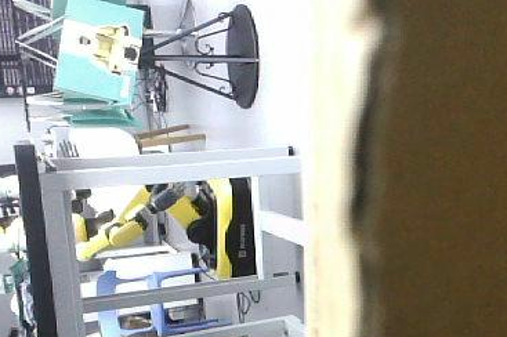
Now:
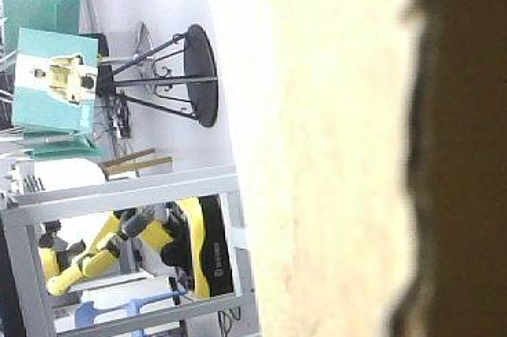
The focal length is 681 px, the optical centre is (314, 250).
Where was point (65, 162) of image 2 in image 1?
[101, 130]
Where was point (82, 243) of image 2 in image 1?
[111, 212]
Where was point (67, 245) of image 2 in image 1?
[95, 212]
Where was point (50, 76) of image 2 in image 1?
[95, 44]
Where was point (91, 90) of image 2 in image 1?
[134, 62]
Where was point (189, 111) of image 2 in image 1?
[228, 90]
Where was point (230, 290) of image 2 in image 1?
[252, 273]
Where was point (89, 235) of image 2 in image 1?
[119, 205]
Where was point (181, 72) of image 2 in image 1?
[223, 51]
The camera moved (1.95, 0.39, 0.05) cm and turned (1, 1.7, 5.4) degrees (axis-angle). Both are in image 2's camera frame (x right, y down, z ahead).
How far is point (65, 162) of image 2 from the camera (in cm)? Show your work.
In image 1: (101, 130)
Lens distortion: small
With the camera's turn undone = (101, 130) rotated by (-1, -1.7, -5.4) degrees = (69, 163)
Disparity in x = 69 − 65 = 4 px, too small to triangulate
Depth by eye ≈ 354.0 cm
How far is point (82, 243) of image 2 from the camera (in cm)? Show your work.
In image 1: (111, 212)
Lens distortion: small
With the camera's turn undone = (111, 212) rotated by (-1, -1.7, -5.4) degrees = (87, 244)
Disparity in x = 87 − 82 = 5 px, too small to triangulate
Depth by eye ≈ 352.9 cm
